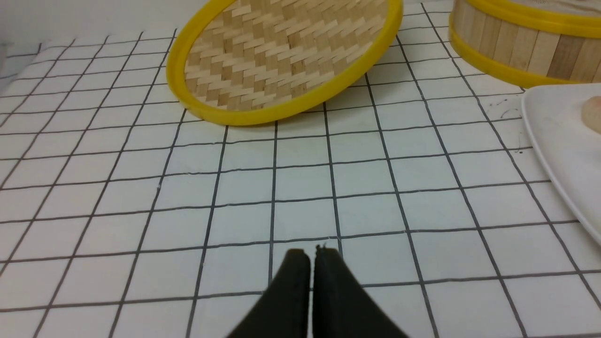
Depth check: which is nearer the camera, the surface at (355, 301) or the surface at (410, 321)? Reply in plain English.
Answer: Between the surface at (410, 321) and the surface at (355, 301), the nearer to the camera turns out to be the surface at (355, 301).
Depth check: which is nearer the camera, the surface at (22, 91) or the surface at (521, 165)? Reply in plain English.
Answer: Between the surface at (521, 165) and the surface at (22, 91), the nearer to the camera turns out to be the surface at (521, 165).
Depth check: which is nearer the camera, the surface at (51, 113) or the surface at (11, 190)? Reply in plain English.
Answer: Between the surface at (11, 190) and the surface at (51, 113), the nearer to the camera turns out to be the surface at (11, 190).
